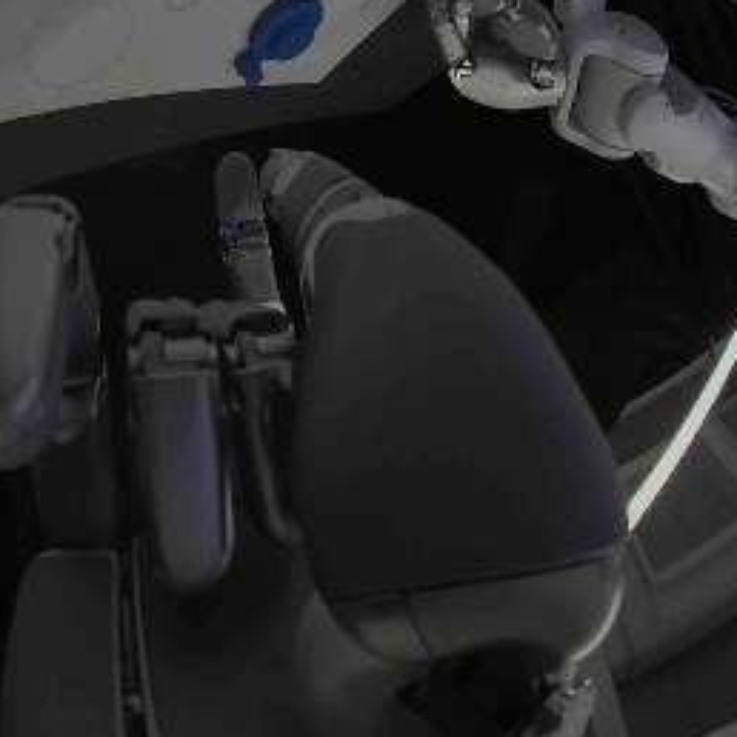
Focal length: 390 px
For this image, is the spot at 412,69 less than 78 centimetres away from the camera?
yes
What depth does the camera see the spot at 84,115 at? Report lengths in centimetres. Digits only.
18.6
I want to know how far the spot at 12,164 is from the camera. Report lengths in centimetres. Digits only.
17.3
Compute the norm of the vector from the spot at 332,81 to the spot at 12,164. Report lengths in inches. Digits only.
14.2
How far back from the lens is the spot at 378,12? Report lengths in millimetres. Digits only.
301
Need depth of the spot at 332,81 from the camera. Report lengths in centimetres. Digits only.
41.0
